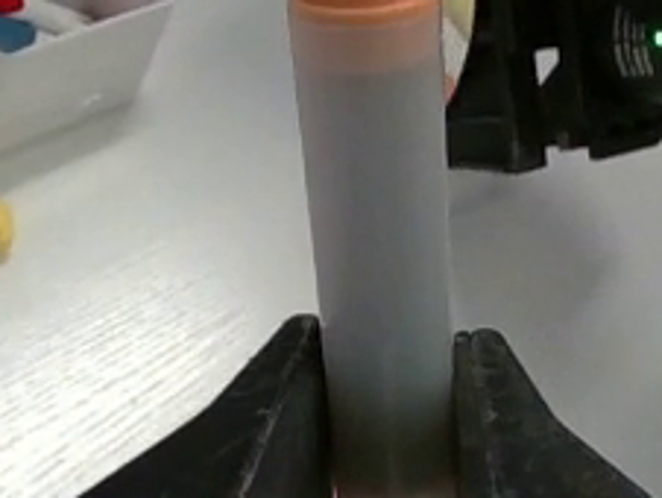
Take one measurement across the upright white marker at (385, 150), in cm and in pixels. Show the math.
True size ≈ 1.3 cm
Endpoints: (301, 153), (445, 148)
Size in the image = √((445 - 301)² + (153 - 148)²) = 144 px
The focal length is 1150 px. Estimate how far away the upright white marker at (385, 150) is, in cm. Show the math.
Distance from the camera = focal length · true size / size in the image = 1150 · 1.3 / 144 = 10.4 cm
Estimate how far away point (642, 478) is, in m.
0.54
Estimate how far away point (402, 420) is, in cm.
11.9
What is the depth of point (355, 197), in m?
0.11
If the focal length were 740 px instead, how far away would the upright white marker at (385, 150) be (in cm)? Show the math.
Distance from the camera = focal length · true size / size in the image = 740 · 1.3 / 144 = 6.7 cm
